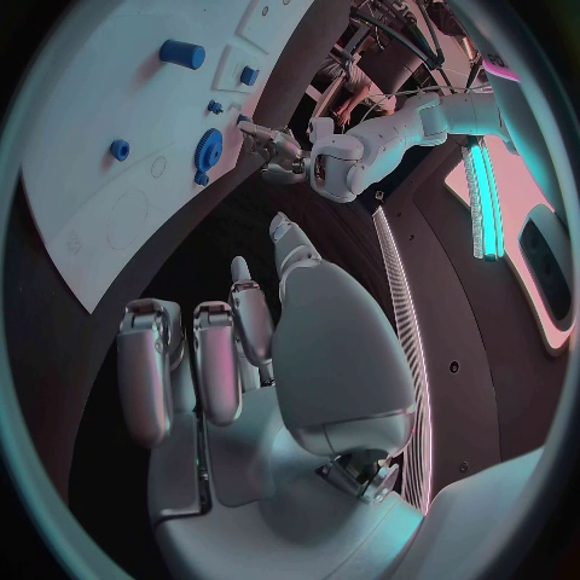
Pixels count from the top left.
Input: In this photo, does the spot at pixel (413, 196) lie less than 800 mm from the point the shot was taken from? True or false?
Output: False
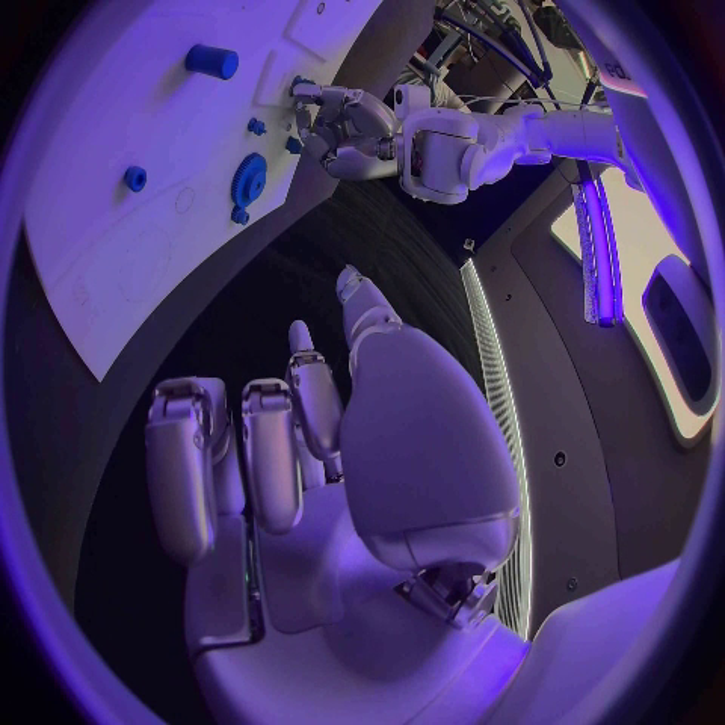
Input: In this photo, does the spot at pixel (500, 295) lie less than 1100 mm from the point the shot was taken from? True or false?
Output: False
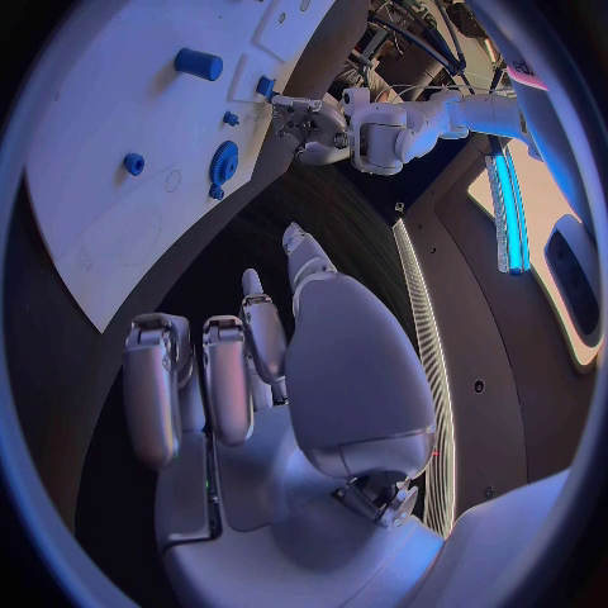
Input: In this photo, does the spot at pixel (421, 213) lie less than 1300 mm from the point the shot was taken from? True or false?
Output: False
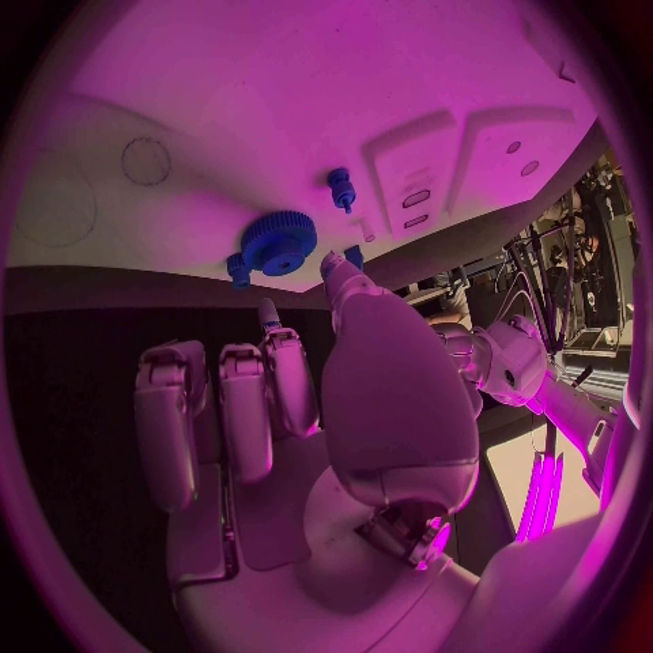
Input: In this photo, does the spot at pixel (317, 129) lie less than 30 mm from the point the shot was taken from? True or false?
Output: False
